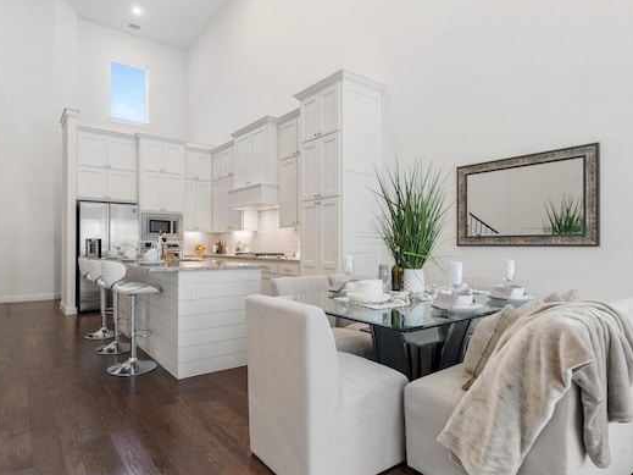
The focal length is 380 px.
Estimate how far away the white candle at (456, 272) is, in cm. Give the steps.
Edges: (456, 261), (455, 287)
Actual span ~ 17.1 cm
Span in pixels = sqrt((456 - 455)**2 + (287 - 261)**2) = 26 px
Distance from the camera = focal length * actual span / span in pixels = 380 * 17.1 / 26 = 249.9 cm
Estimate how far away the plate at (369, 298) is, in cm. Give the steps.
Edges: (348, 298), (391, 297)
Actual span ~ 23.5 cm
Span in pixels = sqrt((391 - 348)**2 + (298 - 297)**2) = 43 px
Distance from the camera = focal length * actual span / span in pixels = 380 * 23.5 / 43 = 207.7 cm
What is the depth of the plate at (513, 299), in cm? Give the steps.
Edges: (488, 298), (533, 299)
Actual span ~ 27.3 cm
Span in pixels = sqrt((533 - 488)**2 + (299 - 298)**2) = 45 px
Distance from the camera = focal length * actual span / span in pixels = 380 * 27.3 / 45 = 230.5 cm
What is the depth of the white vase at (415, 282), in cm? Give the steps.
Edges: (413, 268), (413, 293)
Actual span ~ 15.6 cm
Span in pixels = 293 - 268 = 25 px
Distance from the camera = focal length * actual span / span in pixels = 380 * 15.6 / 25 = 237.1 cm
